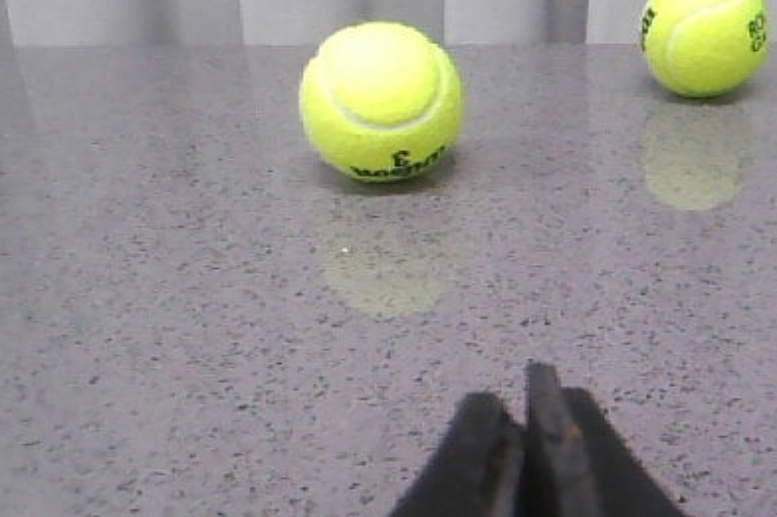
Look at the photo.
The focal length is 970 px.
### To pick up the ball, how wide is it across?
6.6 centimeters.

### Tell me the distance between the camera and the ball.
38.4 centimeters.

